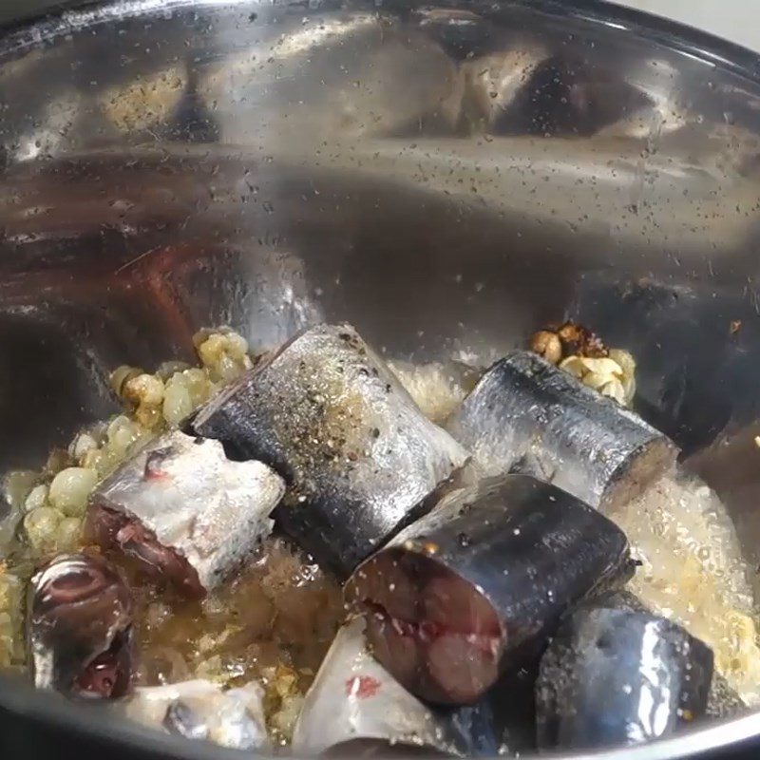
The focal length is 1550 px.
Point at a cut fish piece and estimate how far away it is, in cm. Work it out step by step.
Location: (483, 583)
Edge pixels: (374, 649), (599, 515)
Size in pixels = √((599 - 374)² + (649 - 515)²) = 262 px
True size ≈ 6.3 cm
Distance = focal length · true size / size in pixels = 1550 · 6.3 / 262 = 37.3 cm
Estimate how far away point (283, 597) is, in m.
0.43
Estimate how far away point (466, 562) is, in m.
0.36
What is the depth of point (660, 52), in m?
0.45
